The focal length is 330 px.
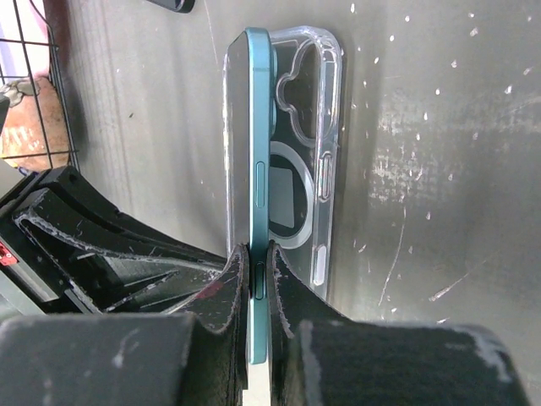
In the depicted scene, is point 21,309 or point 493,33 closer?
point 493,33

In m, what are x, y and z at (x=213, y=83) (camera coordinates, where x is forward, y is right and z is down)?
(0.201, -0.035, -0.074)

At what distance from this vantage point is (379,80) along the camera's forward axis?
0.397 feet

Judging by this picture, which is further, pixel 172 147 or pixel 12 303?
pixel 172 147

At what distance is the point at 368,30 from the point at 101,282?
7.52 inches

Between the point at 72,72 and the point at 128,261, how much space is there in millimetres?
375

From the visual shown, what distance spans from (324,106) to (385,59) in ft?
0.096

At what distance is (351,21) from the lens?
0.125 meters

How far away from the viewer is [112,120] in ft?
1.177

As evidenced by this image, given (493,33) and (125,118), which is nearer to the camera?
(493,33)

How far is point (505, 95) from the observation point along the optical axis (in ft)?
0.306

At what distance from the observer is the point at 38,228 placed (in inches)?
6.46

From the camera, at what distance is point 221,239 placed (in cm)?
23.1

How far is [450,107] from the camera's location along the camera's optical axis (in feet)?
0.345

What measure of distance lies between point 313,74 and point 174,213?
0.184 m

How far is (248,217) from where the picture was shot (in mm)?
130

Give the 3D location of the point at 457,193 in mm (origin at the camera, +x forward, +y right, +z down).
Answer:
(109, 62, -4)

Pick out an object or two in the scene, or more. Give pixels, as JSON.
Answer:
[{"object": "clear case", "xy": [308, 151]}]
